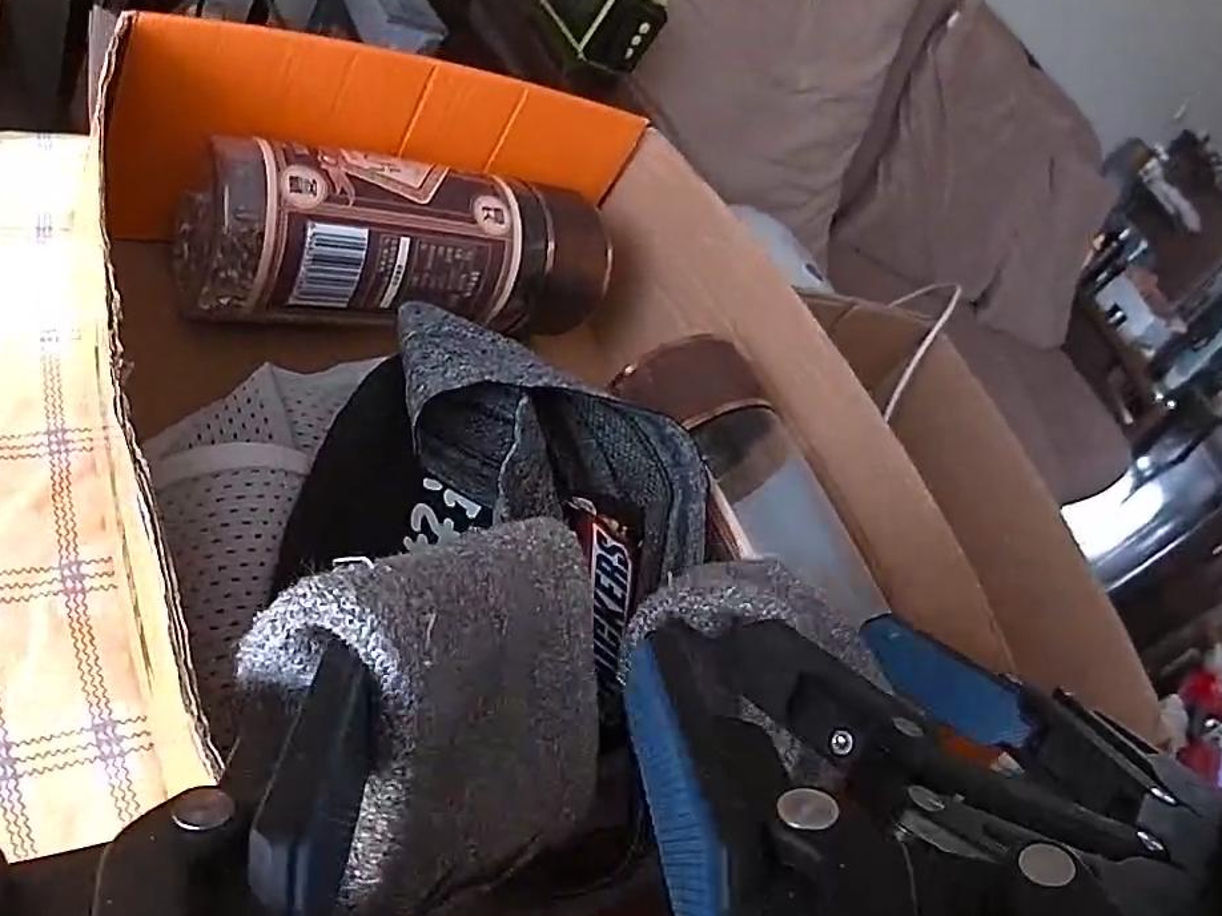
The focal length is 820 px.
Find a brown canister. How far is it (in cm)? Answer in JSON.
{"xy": [297, 232], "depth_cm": 24.7}
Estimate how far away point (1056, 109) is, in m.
1.323
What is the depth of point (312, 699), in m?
0.101
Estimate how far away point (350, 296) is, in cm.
27.0
